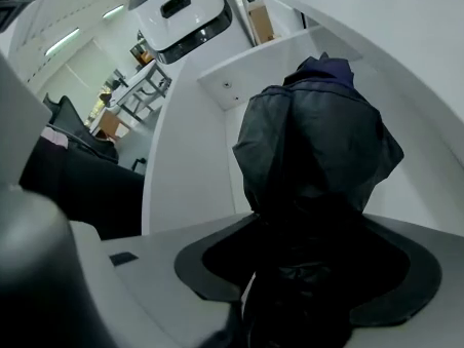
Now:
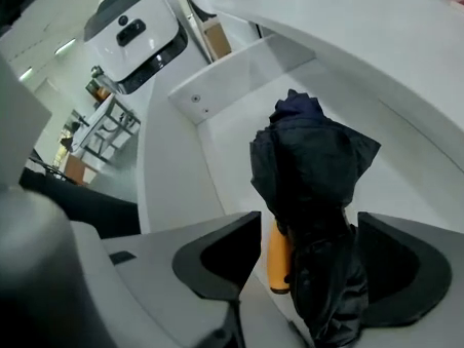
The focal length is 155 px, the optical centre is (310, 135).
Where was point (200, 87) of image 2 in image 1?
[233, 73]
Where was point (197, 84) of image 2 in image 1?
[230, 70]
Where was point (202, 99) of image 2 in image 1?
[234, 86]
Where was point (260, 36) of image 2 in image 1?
[304, 26]
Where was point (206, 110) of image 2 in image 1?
[237, 97]
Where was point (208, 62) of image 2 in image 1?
[250, 44]
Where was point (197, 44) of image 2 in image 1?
[242, 24]
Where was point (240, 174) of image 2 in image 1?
hidden
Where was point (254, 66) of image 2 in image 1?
[293, 58]
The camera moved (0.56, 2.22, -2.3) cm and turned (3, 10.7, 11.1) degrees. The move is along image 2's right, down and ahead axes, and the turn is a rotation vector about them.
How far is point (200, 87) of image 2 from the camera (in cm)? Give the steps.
Match in image 1: (233, 73)
Lens distortion: too large to triangulate
Depth by eye ≈ 21.8 cm
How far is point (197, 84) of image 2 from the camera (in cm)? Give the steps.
Match in image 1: (230, 70)
Lens distortion: too large to triangulate
Depth by eye ≈ 21.2 cm
